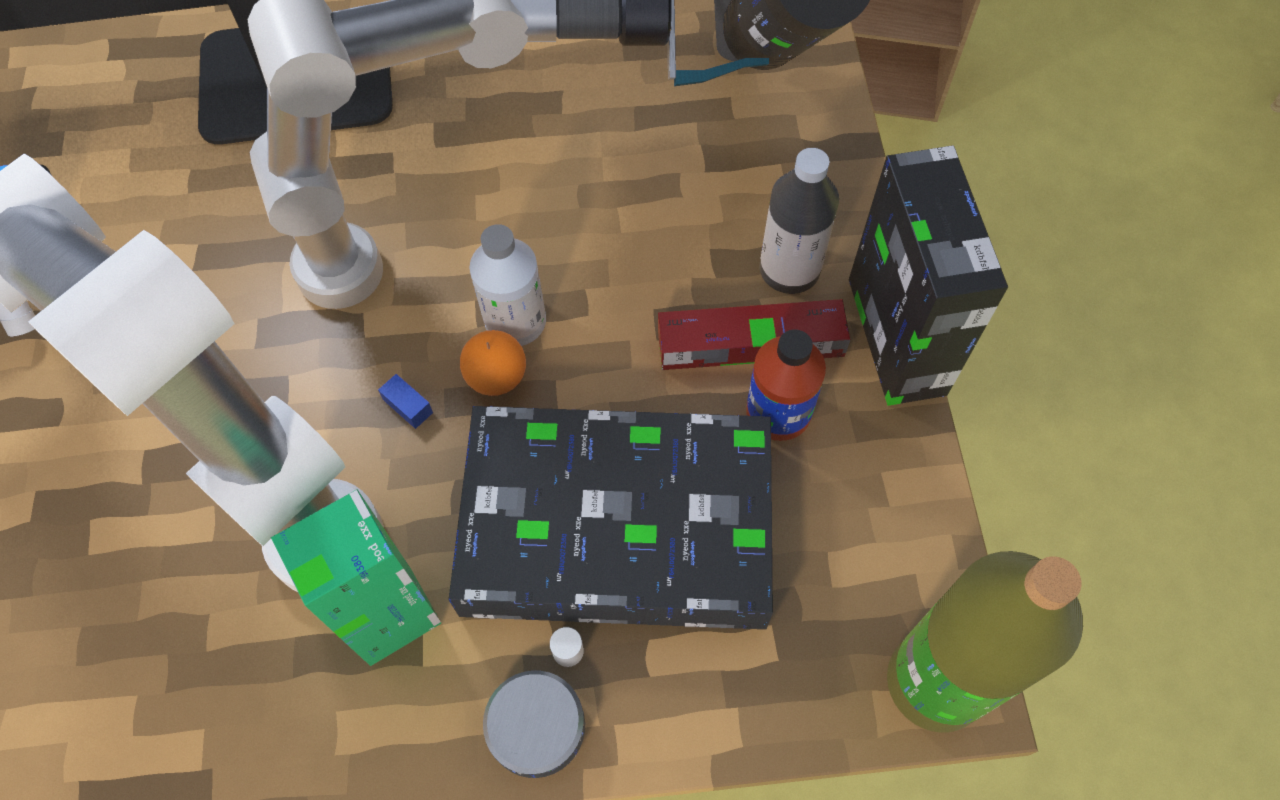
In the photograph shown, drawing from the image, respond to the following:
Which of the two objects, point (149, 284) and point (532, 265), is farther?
point (532, 265)

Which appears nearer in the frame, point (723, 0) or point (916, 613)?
point (916, 613)

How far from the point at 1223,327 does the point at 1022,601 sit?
5.848 feet

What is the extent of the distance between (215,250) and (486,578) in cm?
50.4

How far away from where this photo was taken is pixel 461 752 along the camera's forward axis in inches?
36.39

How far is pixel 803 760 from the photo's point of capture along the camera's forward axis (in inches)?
36.17

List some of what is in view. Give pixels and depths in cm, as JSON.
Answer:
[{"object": "box", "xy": [355, 578], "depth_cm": 78.7}]

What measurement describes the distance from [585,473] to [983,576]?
378 millimetres

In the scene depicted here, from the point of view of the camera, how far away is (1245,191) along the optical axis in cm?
232.5

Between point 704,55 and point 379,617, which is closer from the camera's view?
point 379,617

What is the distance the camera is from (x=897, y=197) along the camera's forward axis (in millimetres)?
937

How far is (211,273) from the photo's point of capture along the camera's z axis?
1.141 meters

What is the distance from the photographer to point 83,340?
637 millimetres

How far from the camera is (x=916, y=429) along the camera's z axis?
105.4 centimetres

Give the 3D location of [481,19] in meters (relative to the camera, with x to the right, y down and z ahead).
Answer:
(-0.144, -0.347, 0.978)

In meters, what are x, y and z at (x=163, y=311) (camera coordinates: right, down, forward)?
(-0.291, -0.054, 0.656)

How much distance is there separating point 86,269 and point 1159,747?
5.933 ft

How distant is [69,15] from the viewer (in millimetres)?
1124
